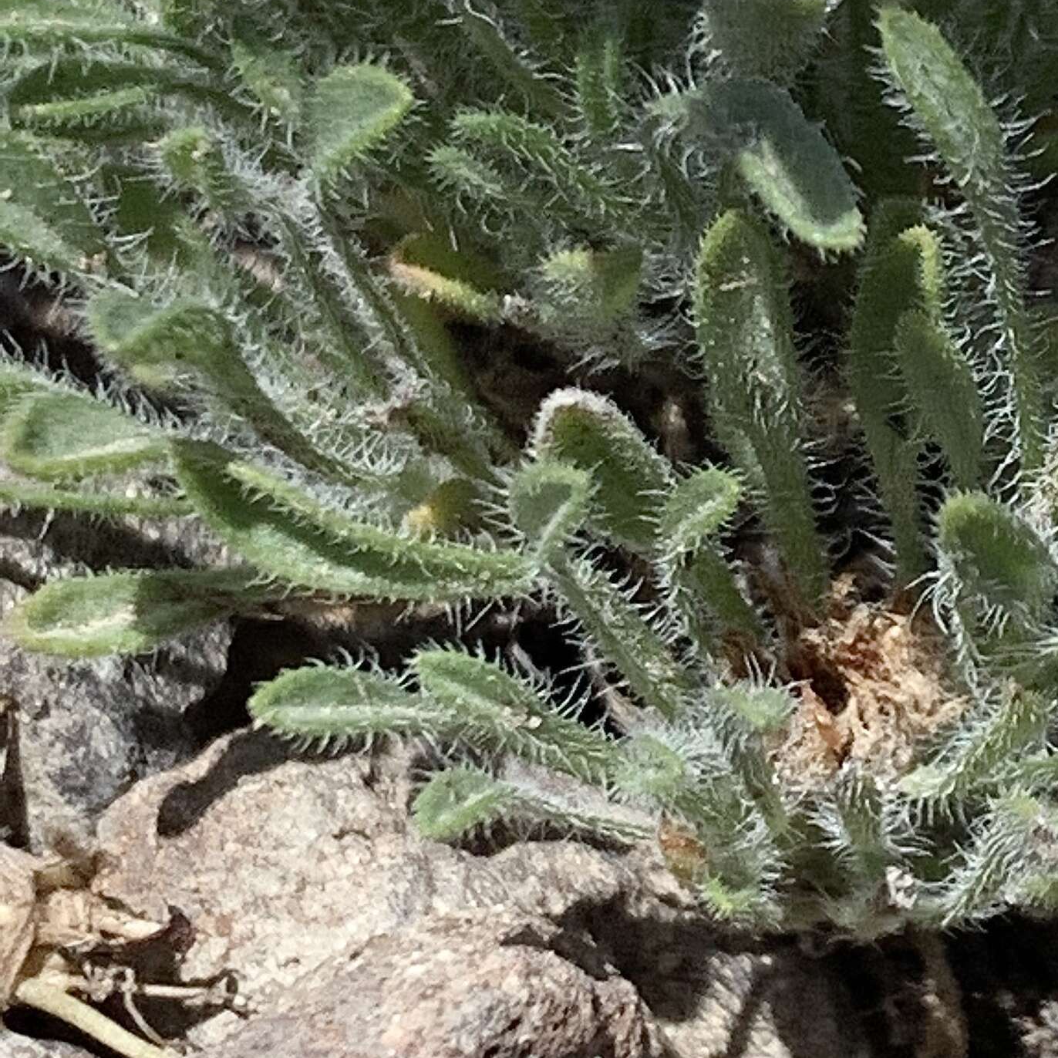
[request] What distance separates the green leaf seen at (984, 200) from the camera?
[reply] In camera coordinates, the green leaf seen at (984, 200) has a depth of 6.2 inches.
